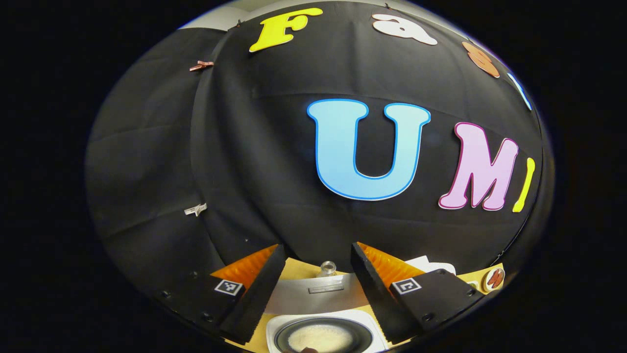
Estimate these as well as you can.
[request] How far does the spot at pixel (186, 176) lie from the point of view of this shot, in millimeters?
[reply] It's about 489 mm away.
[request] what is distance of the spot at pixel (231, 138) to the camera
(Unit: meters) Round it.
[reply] Depth: 0.47 m.
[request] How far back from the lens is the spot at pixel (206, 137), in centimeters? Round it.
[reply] Depth: 49 cm.
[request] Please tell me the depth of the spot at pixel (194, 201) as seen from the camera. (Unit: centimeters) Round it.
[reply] About 53 cm from the camera.
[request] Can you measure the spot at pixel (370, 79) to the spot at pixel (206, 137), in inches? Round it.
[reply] Roughly 24 in.
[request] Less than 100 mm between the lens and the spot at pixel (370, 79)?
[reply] no
